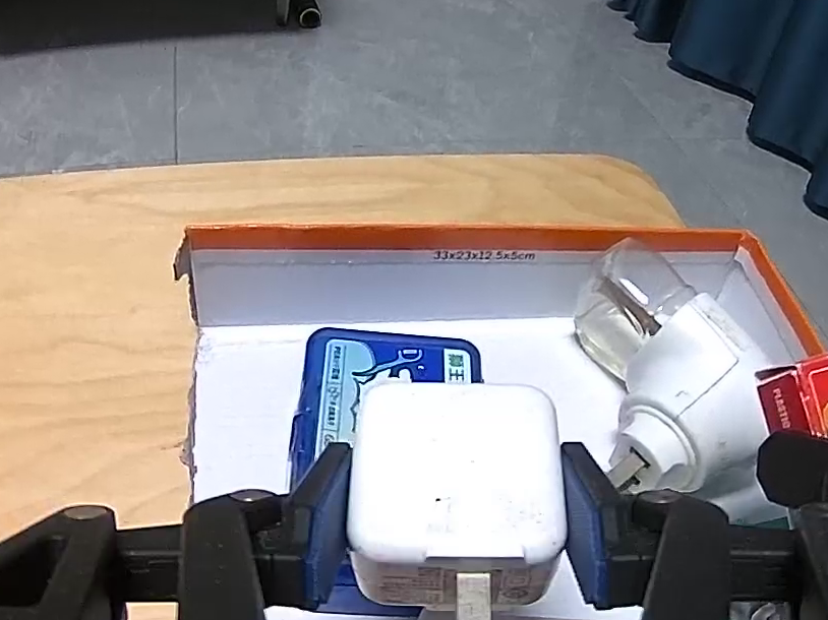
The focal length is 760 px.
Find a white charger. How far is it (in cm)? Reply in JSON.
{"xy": [457, 490], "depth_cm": 13.1}
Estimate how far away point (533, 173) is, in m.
0.402
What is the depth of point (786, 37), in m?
1.156
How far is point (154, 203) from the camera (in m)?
0.334
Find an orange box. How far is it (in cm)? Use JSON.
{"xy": [460, 241], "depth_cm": 28.1}
